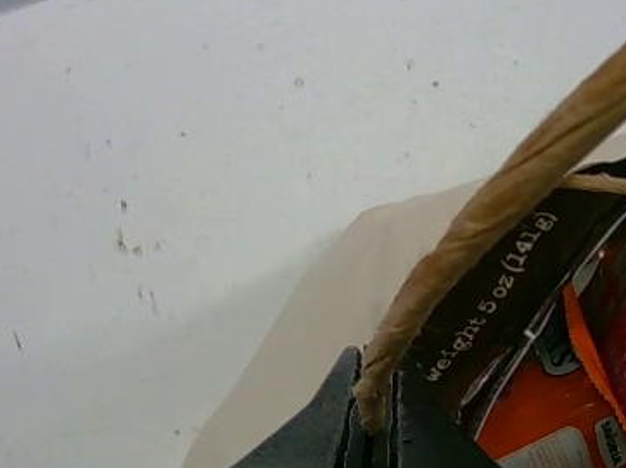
### For this image, determine the depth of the spot at pixel column 97, row 297. Report lengths in centimeters. No need to be exact. Just the number.
48

### For this image, determine the depth of the spot at pixel column 351, row 189. Report lengths in centimeters. No need to be exact. Just the number.
50

### For this image, determine the depth of the spot at pixel column 258, row 4. Report lengths in centimeters. No need to be exact. Just the number.
58

### For this image, determine the depth of the spot at pixel column 236, row 192. Report lengths in centimeters. No need to be exact. Just the number.
51

### For this image, determine the depth of the spot at pixel column 414, row 297. Report lengths in centimeters. No need to be exact. Just the number.
11

### For this image, determine the depth of the spot at pixel column 102, row 116. Report lengths in centimeters. No need to be exact. Just the number.
54

